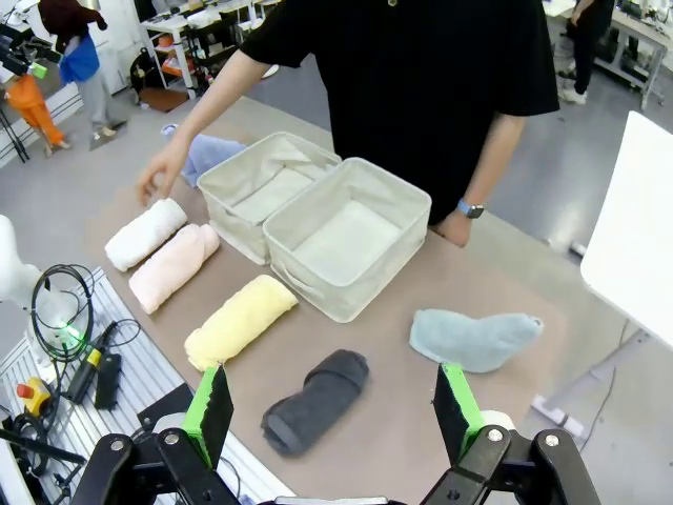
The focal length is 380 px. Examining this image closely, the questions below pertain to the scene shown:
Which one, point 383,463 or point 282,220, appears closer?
point 383,463

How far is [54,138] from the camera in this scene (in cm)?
269.2

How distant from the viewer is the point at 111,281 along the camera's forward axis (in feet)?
2.688

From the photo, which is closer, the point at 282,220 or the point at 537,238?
the point at 282,220

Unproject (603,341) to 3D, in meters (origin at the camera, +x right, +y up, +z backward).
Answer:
(1.371, -0.411, -1.598)

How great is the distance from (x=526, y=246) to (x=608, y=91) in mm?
2836

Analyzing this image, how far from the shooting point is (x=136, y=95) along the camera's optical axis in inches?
128.21

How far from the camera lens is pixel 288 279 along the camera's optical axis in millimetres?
759

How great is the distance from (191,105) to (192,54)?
463mm

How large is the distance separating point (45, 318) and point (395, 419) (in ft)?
2.855

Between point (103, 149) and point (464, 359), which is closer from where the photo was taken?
point (464, 359)

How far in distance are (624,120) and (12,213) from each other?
564.3cm

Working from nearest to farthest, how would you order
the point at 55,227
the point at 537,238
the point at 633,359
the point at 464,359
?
the point at 464,359
the point at 633,359
the point at 537,238
the point at 55,227

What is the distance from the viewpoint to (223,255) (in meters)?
0.842

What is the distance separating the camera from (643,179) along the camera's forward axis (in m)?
0.981

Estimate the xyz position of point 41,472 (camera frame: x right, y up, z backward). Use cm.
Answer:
(-74.4, -53.3, -63.9)

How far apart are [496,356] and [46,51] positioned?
1081 millimetres

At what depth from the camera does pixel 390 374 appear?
663 mm

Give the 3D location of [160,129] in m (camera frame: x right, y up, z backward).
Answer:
(-1.441, 1.075, -2.770)

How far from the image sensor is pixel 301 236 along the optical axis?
0.832 meters

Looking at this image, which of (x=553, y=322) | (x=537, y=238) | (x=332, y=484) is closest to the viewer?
(x=332, y=484)

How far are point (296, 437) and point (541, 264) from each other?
1.816 m

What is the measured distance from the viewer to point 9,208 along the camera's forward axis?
7.928ft
